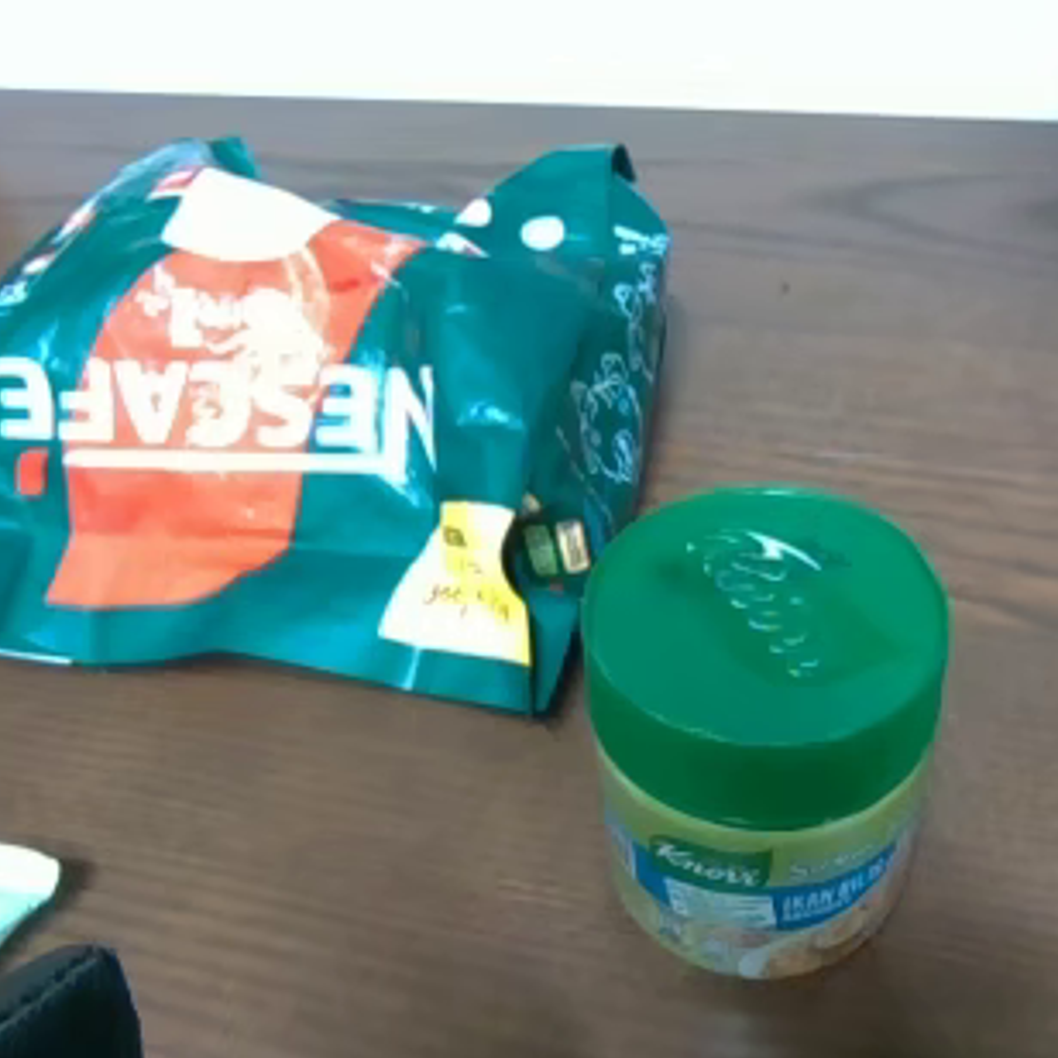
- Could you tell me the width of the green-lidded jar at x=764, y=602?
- 5.9 centimeters
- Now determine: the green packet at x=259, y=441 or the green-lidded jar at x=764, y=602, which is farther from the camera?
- the green packet
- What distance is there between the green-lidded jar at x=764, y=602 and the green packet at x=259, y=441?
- 16.0 centimeters
